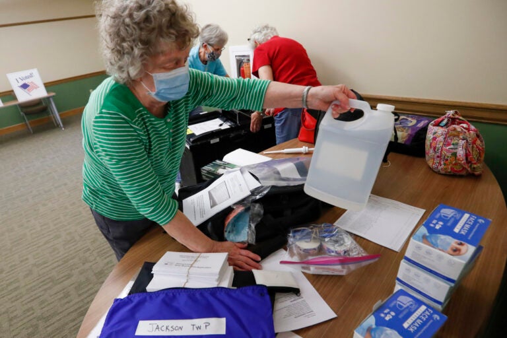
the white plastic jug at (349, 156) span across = 6.7 inches.
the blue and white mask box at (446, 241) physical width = 6.1 inches.
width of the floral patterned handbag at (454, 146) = 9.1 inches.
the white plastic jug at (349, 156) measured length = 11.0 inches.
